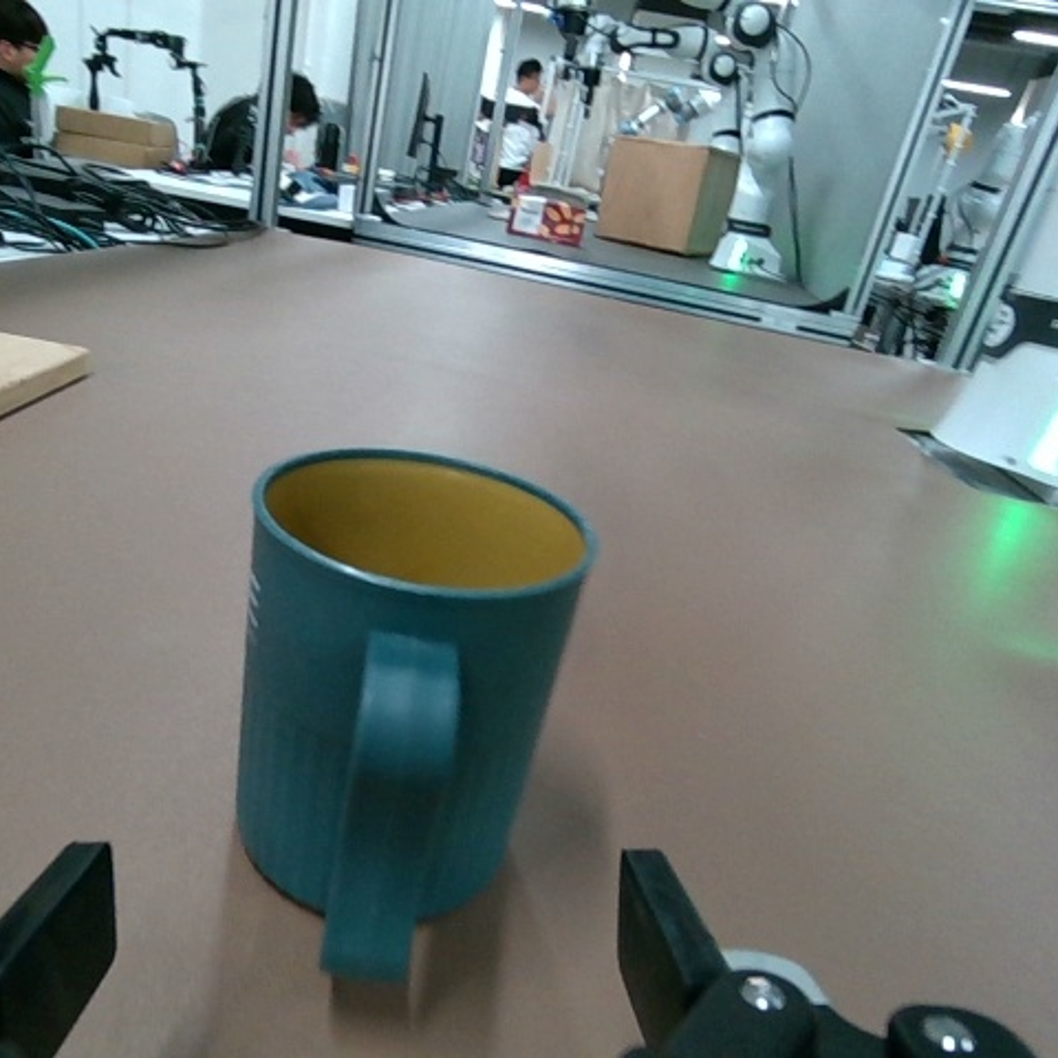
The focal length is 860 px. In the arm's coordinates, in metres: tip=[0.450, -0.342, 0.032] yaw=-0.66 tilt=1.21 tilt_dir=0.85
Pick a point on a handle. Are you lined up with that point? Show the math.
Handle: at (408, 710)
Spot straight below the gripper: (369, 861)
Gap right in the picture: about 0.003 m
Gap up in the picture: about 0.002 m
Picture right, in the arm's axes = (cos(yaw), sin(yaw)) = (cos(-0.66), sin(-0.66)) = (0.790, -0.613)
Picture up, in the arm's axes = (-sin(yaw), cos(yaw)) = (0.613, 0.790)
Move = gap right * picture right + gap up * picture up = 0.003 * (0.790, -0.613) + 0.002 * (0.613, 0.790) = (0.004, 0.000) m
New position = tip + move = (0.450, -0.342) + (0.004, 0.000) = (0.454, -0.342) m
Length of the move = sqrt(0.004^2 + 0.000^2) = 0.004 m
Lined up (within 0.02 m)? 0.004 < 0.02, so yes
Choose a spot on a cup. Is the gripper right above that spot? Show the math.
Cup: at (364, 589)
Spot straight below the gripper: (369, 861)
Gap right in the picture: about -0.008 m
Gap up in the picture: about 0.024 m
Picture right, in the arm's axes = (cos(yaw), sin(yaw)) = (cos(-0.66), sin(-0.66)) = (0.790, -0.613)
Picture up, in the arm's axes = (-sin(yaw), cos(yaw)) = (0.613, 0.790)
Move = gap right * picture right + gap up * picture up = -0.008 * (0.790, -0.613) + 0.024 * (0.613, 0.790) = (0.008, 0.024) m
New position = tip + move = (0.450, -0.342) + (0.008, 0.024) = (0.458, -0.318) m
Length of the move = sqrt(0.008^2 + 0.024^2) = 0.025 m
Lined up (within 0.02 m)? 0.025 >= 0.02, so no
